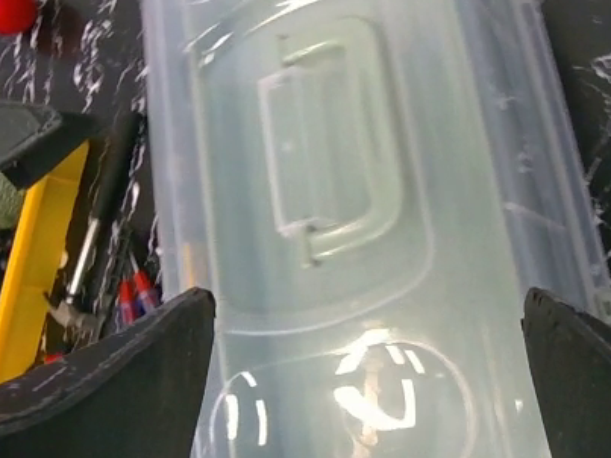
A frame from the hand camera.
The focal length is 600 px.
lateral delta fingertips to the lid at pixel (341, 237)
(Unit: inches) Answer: About 0.6 in to the left, I think.
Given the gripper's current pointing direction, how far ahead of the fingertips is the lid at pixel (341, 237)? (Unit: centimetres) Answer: 9.0 cm or so.
